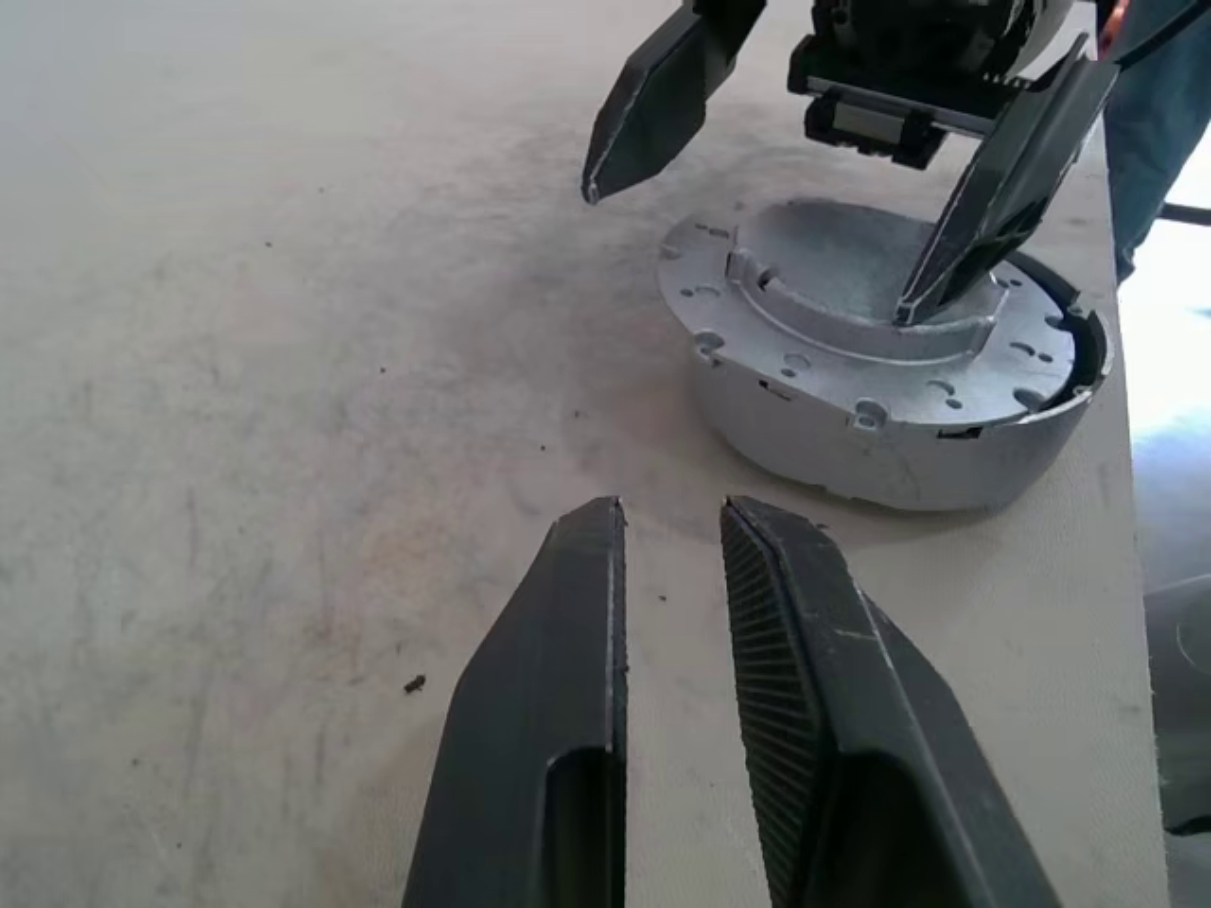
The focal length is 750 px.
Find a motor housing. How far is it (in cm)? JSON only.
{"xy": [833, 445], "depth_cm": 15.6}
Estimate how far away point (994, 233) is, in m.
0.146
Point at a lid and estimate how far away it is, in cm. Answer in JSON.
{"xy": [890, 349], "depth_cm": 15.9}
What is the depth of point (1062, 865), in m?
0.107
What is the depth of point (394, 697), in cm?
12.6
